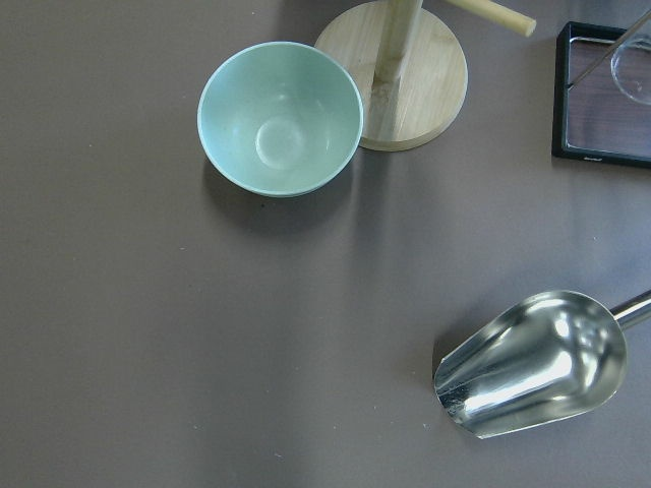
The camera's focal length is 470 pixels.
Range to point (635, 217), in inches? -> ~16.9 in
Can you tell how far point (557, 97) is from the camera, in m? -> ~0.446 m
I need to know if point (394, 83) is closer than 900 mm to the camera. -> yep
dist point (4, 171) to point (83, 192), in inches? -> ~3.0 in
